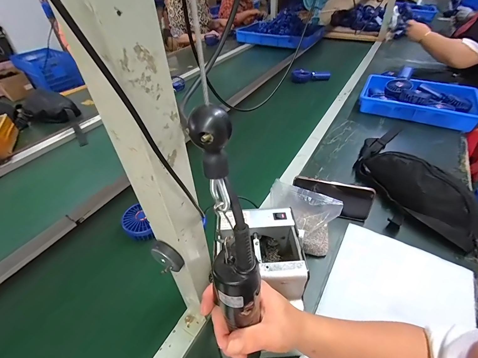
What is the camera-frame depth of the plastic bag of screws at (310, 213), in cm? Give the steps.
Opposite edges: (270, 189), (340, 214)
Real size across the line of sight ≈ 15.1 cm
Apparent size = √((340 − 270)² + (214 − 189)²) = 74 px
Focal length ≈ 250 px
Distance = focal length × real size / apparent size = 250 × 15.1 / 74 = 51.0 cm
